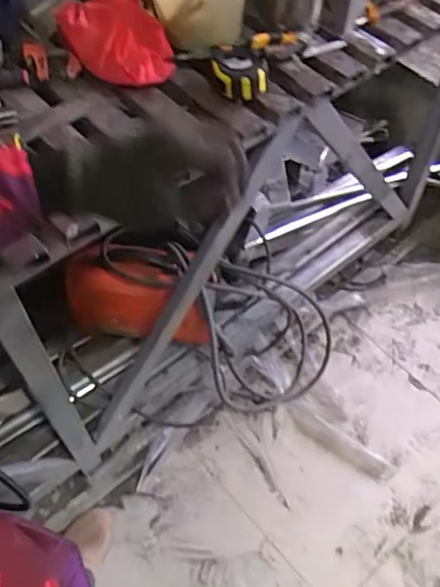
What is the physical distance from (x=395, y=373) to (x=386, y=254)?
1.424 ft

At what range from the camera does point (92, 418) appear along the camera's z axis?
4.182ft

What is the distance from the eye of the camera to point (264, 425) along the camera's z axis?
1.510 m

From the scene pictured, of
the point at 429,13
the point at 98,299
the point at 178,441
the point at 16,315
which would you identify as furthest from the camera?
the point at 178,441

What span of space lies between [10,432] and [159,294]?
43.7 centimetres

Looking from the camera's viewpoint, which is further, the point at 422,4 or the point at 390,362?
the point at 390,362

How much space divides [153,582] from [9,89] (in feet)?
3.411

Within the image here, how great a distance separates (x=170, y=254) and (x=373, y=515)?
793mm

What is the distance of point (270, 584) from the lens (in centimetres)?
129.8

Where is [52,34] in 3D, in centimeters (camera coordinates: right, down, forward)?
(-27.4, -42.6, 99.1)

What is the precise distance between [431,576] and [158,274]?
3.074ft

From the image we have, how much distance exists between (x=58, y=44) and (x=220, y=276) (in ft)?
2.065

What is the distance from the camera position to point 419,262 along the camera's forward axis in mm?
1804

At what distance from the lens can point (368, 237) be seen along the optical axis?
168.7 centimetres

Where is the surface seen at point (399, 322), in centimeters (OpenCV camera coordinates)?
(53.4, 8.6, 169.3)

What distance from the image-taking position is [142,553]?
1.326m

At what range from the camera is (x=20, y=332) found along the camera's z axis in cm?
87.0

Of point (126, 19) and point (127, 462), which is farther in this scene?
point (127, 462)

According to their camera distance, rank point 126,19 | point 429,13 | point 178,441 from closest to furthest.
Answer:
1. point 126,19
2. point 429,13
3. point 178,441

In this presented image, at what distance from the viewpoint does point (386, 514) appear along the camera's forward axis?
1.377 meters

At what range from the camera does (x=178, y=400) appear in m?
1.426

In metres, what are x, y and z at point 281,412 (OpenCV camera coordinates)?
(0.163, 0.317, 1.526)

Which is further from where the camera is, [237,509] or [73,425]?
[237,509]
